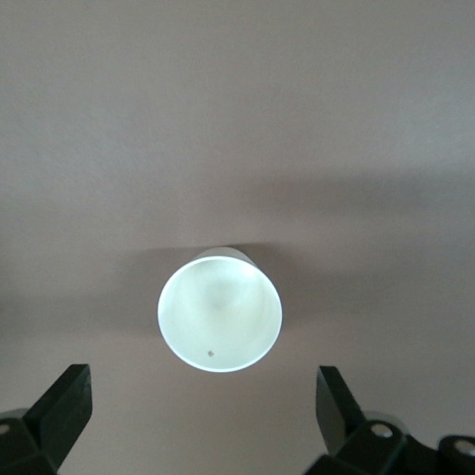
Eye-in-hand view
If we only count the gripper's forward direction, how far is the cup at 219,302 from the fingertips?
About 15 cm
